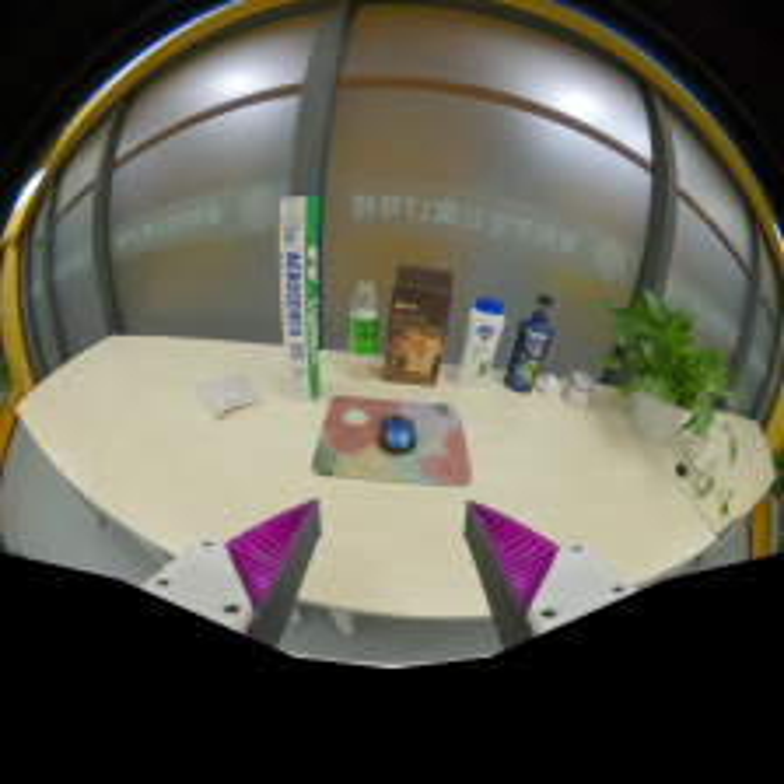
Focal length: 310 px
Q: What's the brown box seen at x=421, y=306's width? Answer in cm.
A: Looks like 11.1 centimetres.
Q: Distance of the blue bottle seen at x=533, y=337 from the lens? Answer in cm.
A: Roughly 60.9 centimetres from the viewpoint.
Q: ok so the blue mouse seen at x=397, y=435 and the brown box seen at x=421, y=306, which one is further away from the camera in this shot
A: The brown box is more distant.
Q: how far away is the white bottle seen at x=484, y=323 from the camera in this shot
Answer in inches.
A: About 23.5 inches.
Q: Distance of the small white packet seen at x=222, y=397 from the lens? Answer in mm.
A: I'd say 539 millimetres.
